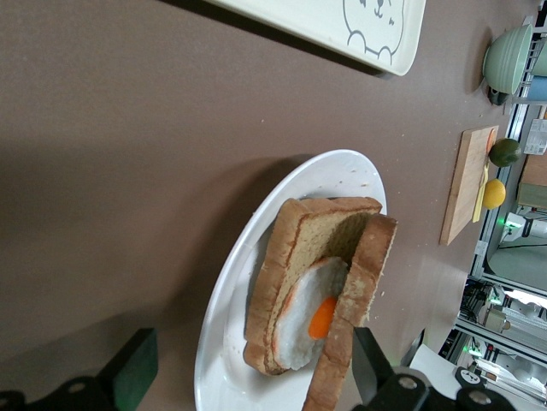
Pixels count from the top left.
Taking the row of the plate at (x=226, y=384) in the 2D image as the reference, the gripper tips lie above it.
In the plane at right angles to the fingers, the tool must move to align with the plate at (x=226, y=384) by 2.1 centimeters left and 5.3 centimeters down.
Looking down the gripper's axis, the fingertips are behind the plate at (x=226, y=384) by 4.1 centimeters.
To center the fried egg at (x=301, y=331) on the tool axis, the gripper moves 2.8 centimeters right and 3.0 centimeters down.
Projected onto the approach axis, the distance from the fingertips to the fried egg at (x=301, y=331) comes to 6.7 centimeters.
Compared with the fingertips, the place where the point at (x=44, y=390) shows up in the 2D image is lower.
